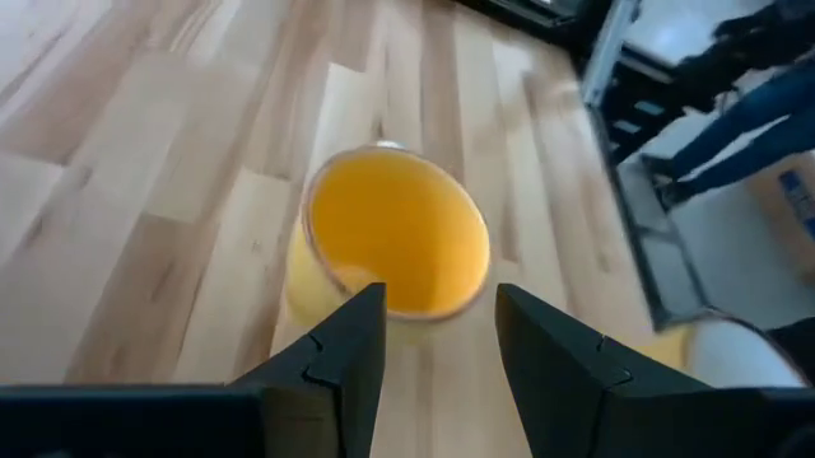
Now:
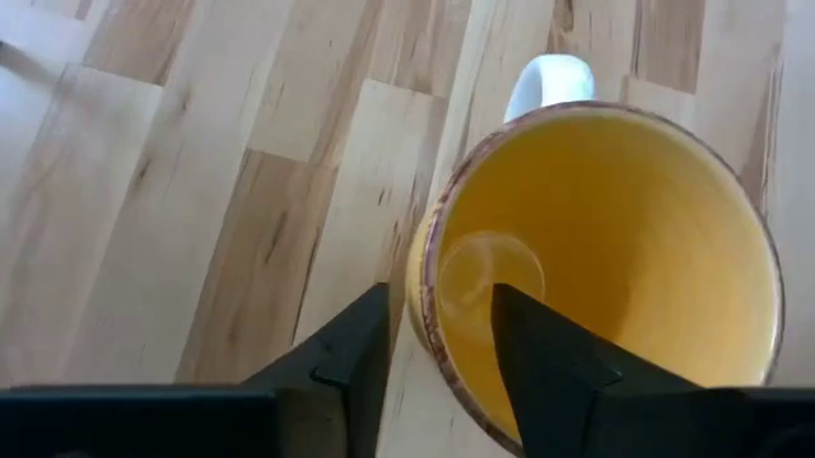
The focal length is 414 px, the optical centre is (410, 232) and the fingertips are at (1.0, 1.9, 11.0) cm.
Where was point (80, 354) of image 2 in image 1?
out of view
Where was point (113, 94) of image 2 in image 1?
[14, 171]
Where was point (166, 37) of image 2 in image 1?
[74, 131]
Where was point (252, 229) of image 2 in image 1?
[141, 273]
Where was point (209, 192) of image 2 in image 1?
[102, 245]
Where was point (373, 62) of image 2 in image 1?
[248, 156]
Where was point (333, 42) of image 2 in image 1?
[216, 142]
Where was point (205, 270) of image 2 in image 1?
[94, 304]
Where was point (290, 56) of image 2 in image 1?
[183, 149]
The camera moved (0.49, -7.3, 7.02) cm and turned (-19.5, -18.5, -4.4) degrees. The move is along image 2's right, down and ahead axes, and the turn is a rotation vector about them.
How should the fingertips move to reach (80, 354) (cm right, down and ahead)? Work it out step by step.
Same point in image 1: out of view, so can't triangulate
Depth ≈ 18.6 cm
Right of the camera ≈ -15.0 cm
Down from the camera ≈ 5.6 cm
Offset = (right, down, depth) − fingertips = (-15.0, 5.6, 18.6) − (1.0, 1.9, 11.0) = (-16.0, 3.7, 7.6) cm
Would closing now pinch that exact spot? no
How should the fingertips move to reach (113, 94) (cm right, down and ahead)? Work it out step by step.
Same point in image 1: (14, 171)
Lens distortion: small
With the camera's turn undone = (14, 171) rotated by (19.5, 18.5, 4.4) degrees = (198, 20)
Parallax in x = 198 − 113 = 85 px
Pixels from centre = 198 − 410 = -212 px
Depth = (focal length × move right − pixels from centre × move ahead) ÷ parallax = (414 × 0.49 − (-212) × 7.02) ÷ 85 = (202.86 − (-1488.24)) ÷ 85 = 1691.1 ÷ 85 = 19.9 cm
Right of the camera ≈ -14.5 cm
Down from the camera ≈ -6.7 cm
Offset = (right, down, depth) − fingertips = (-14.5, -6.7, 19.9) − (1.0, 1.9, 11.0) = (-15.5, -8.6, 8.9) cm
Would closing now pinch that exact spot? no
